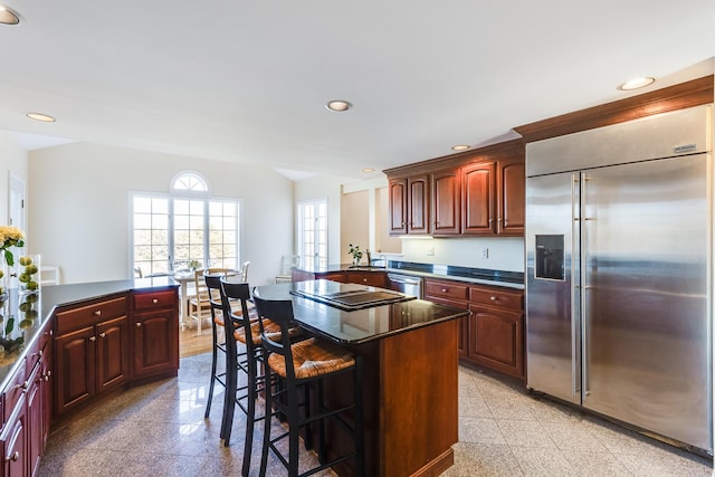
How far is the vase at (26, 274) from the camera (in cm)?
255.5
